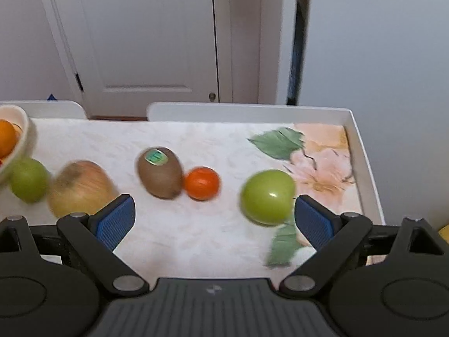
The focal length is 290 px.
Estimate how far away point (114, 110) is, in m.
1.590
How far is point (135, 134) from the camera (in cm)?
39.4
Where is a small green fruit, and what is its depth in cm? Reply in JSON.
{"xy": [29, 176], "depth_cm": 29.5}
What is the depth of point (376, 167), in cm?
54.7
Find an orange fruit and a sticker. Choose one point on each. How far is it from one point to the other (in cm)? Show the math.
Orange fruit: at (201, 181), depth ≈ 29.8 cm
Sticker: at (153, 156), depth ≈ 31.4 cm
Gap in the image plane ≈ 5.8 cm
Depth gap = 31.4 - 29.8 = 1.6 cm
Distance = √(gap in the image plane² + depth gap²) = √(5.8² + 1.6²) = 6.0 cm
